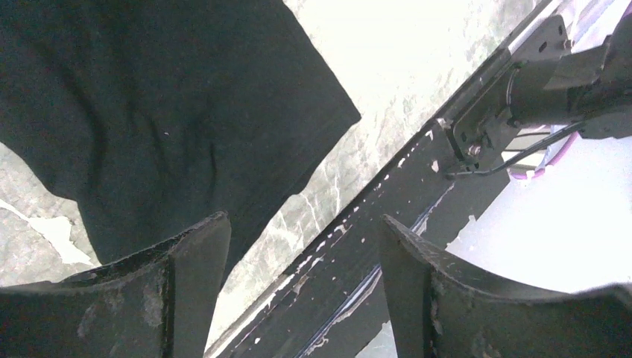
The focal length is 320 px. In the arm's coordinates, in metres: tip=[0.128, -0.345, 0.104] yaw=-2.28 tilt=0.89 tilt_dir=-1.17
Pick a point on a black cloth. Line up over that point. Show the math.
Black cloth: pixel (178, 112)
Going straight down, the gripper lands at: (247, 192)
Gap right in the picture: about -0.043 m
Gap up in the picture: about 0.053 m
Picture right, in the arm's axes = (cos(yaw), sin(yaw)) = (cos(-2.28), sin(-2.28)) = (-0.651, -0.759)
Picture up, in the arm's axes = (-sin(yaw), cos(yaw)) = (0.759, -0.651)
Move = gap right * picture right + gap up * picture up = -0.043 * (-0.651, -0.759) + 0.053 * (0.759, -0.651) = (0.068, -0.002) m
Goal = tip + move = (0.128, -0.345) + (0.068, -0.002) = (0.196, -0.347) m
Distance to move = sqrt(0.068^2 + (-0.002)^2) = 0.068 m
Already lined up (within 0.02 m)? 0.068 >= 0.02, so no
